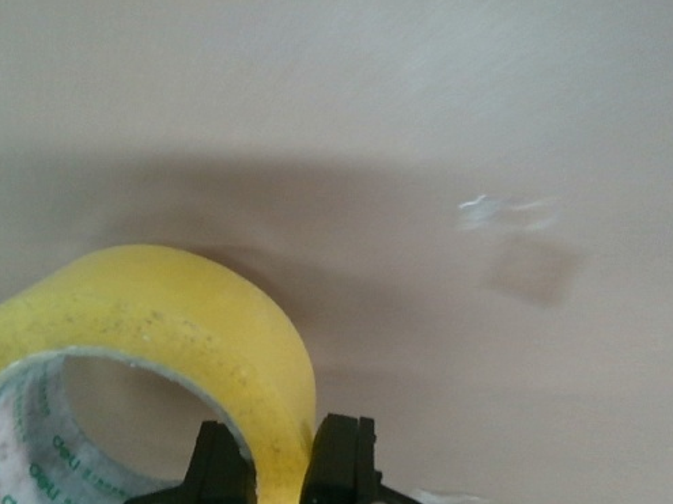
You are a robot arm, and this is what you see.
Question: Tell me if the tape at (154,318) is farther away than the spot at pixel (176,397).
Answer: no

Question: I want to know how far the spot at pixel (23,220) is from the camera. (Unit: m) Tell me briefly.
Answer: Depth: 0.205 meters.

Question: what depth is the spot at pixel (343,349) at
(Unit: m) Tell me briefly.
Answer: Approximately 0.218 meters.

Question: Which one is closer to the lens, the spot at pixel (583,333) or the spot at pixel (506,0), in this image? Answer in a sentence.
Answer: Pretty sure it's the spot at pixel (506,0).

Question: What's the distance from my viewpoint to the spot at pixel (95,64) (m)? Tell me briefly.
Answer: Somewhere near 0.191 meters.

